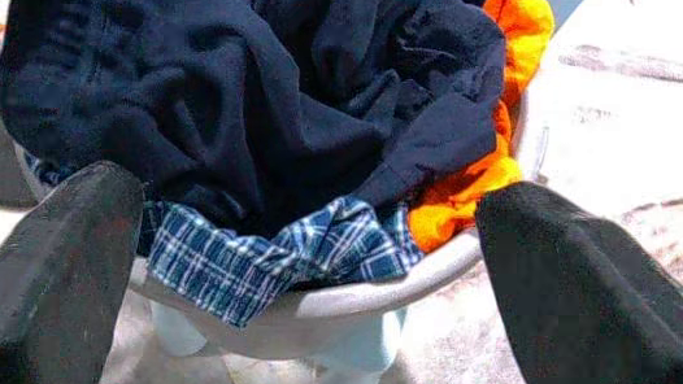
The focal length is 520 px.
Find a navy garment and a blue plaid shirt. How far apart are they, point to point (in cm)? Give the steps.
Navy garment: at (272, 60), depth: about 25.2 cm
Blue plaid shirt: at (231, 274), depth: about 23.8 cm
Offset in the image plane: about 10.3 cm
Depth offset = 25.2 - 23.8 = 1.4 cm
Total distance = sqrt(offset in the image plane^2 + depth offset^2) = sqrt(10.3^2 + 1.4^2) = 10.4 cm
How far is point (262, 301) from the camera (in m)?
0.237
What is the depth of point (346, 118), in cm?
27.9
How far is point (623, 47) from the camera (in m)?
1.112
